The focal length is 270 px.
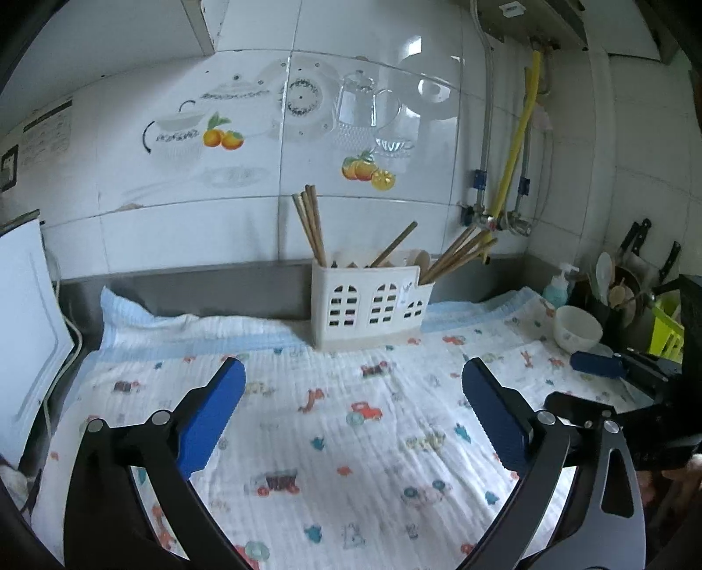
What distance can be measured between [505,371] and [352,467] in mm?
296

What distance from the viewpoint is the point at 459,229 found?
546mm

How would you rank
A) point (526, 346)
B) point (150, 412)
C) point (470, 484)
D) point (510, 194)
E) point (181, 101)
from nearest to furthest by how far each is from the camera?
1. point (470, 484)
2. point (150, 412)
3. point (181, 101)
4. point (526, 346)
5. point (510, 194)

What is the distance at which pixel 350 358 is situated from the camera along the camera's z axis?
0.40 m

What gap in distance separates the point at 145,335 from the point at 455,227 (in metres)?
0.63

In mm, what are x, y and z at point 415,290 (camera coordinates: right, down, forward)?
(96, 11, 413)

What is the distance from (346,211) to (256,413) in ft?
1.12

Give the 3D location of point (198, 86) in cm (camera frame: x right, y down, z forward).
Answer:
(-23.5, -29.9, 27.5)

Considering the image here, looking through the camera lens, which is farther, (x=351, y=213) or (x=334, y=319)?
(x=351, y=213)

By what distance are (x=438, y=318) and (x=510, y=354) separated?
169mm

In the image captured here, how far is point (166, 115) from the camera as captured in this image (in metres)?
0.28

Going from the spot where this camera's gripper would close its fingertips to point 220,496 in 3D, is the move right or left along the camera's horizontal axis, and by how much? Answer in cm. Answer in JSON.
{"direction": "left", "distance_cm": 12.9}

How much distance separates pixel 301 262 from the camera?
446mm

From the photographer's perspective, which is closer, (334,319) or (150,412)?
(150,412)

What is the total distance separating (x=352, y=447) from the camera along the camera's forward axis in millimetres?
257

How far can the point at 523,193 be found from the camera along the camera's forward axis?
19.99 inches

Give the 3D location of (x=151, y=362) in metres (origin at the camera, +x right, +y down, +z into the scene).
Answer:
(-0.312, 0.122, 0.318)

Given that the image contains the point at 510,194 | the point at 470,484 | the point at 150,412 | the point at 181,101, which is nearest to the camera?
the point at 470,484

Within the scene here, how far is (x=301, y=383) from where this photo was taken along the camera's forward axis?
1.124ft

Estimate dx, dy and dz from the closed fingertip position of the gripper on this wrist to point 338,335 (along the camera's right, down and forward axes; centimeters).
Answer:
(-2.3, 4.3, 27.3)

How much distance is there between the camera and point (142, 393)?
10.29 inches

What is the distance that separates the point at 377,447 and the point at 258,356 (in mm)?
219

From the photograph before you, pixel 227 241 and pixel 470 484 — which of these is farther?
pixel 227 241

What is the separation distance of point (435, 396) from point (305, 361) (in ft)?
0.63

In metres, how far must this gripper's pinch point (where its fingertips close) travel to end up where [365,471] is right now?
0.19

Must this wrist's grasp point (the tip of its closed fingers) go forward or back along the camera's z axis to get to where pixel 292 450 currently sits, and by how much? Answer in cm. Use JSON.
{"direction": "forward", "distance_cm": 11.4}

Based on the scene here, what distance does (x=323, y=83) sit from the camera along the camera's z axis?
34.1cm
